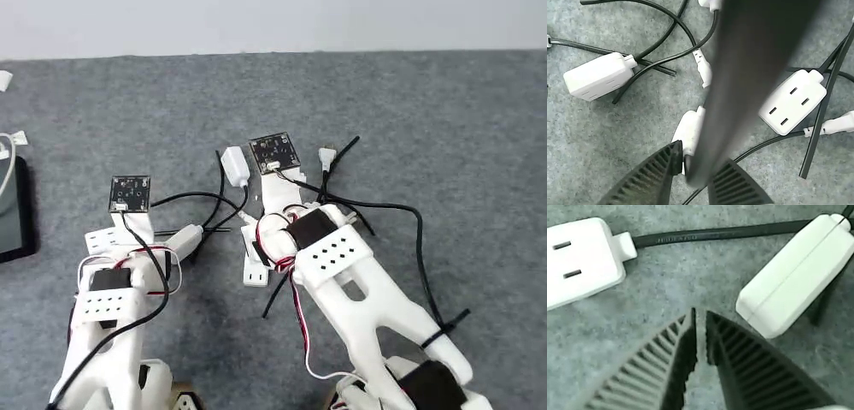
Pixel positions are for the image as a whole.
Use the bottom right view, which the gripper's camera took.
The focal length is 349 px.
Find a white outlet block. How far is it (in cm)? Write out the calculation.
Position in the image: (551, 268)
Opposite edges: (547, 228), (570, 303)
Size in the image = √((570 - 547)² + (303 - 228)²) = 78 px
Real size ≈ 3.1 cm
Depth = focal length × real size / size in the image = 349 × 3.1 / 78 = 13.9 cm
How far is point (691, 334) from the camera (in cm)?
11.7
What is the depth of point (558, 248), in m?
0.14
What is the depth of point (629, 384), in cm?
8.9
